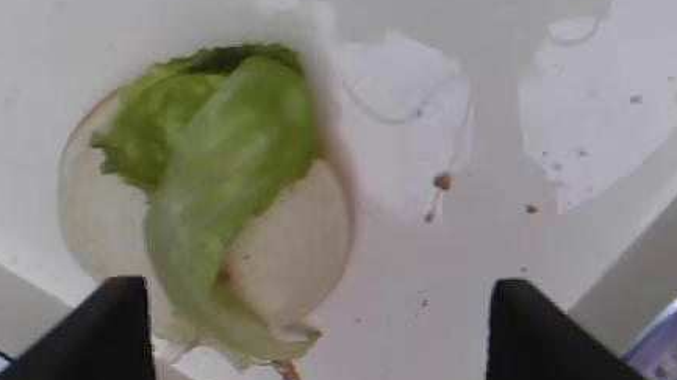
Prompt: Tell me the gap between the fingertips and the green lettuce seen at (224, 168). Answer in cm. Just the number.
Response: 9.3

